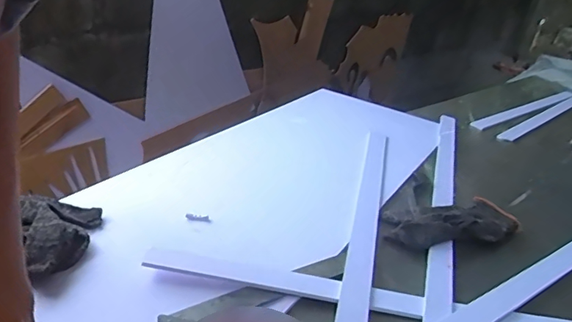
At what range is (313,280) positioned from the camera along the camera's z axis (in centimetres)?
47.7

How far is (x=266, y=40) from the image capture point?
148.8cm

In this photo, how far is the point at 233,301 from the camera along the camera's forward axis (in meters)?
0.445

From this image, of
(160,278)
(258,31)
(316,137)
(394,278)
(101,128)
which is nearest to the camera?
(160,278)

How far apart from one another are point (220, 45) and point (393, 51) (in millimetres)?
750

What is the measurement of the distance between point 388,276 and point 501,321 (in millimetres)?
128

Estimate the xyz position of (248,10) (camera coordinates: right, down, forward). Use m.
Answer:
(-0.115, -0.453, 1.461)

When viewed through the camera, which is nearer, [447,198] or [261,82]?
[447,198]

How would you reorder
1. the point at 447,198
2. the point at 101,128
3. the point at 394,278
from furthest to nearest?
the point at 101,128 → the point at 447,198 → the point at 394,278

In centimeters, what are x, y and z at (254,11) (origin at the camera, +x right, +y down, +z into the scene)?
(-9.8, -45.2, 146.5)

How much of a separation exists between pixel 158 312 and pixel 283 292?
0.116 metres

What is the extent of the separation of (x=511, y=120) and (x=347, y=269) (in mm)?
764

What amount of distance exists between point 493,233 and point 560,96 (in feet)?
2.715

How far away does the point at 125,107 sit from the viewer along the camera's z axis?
1275mm

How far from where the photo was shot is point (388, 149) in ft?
2.876

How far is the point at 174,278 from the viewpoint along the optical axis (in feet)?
1.486

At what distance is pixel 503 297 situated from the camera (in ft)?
1.663

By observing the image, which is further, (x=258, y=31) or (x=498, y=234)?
(x=258, y=31)

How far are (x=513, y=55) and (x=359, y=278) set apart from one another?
6.439 feet

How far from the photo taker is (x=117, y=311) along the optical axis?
1.351ft

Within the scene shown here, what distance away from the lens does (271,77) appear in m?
1.526

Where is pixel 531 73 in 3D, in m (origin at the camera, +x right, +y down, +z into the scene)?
(0.724, -0.263, 1.492)

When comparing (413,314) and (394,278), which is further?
(394,278)
